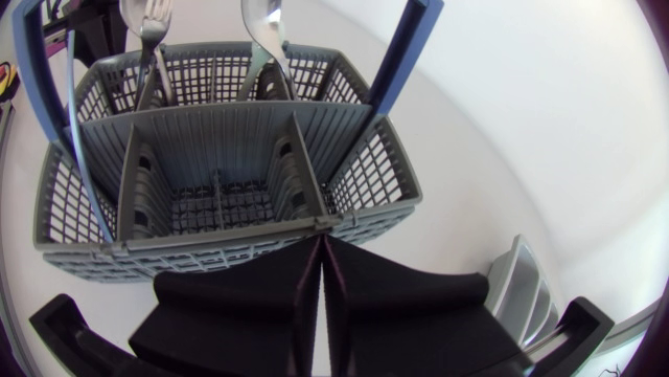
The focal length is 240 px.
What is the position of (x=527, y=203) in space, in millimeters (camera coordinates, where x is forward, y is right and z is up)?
(413, 484, -65)

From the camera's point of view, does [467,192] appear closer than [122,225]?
No

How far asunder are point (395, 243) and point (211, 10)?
597 mm

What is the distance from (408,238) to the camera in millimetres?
256

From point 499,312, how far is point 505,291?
86 mm

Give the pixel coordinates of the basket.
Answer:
(221,157)

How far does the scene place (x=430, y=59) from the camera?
0.501m

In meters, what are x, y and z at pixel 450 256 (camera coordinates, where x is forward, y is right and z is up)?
(0.262, 0.160, -0.101)

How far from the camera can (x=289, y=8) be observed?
20.25 inches

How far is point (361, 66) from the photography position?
433 mm

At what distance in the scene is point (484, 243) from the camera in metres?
0.294

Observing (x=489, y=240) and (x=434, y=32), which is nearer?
(x=489, y=240)

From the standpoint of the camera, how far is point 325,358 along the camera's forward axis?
6.38 inches

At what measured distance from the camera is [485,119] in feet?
1.537

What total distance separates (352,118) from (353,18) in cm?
57.6

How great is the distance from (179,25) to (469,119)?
0.692m

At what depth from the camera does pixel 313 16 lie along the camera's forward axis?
0.524 metres
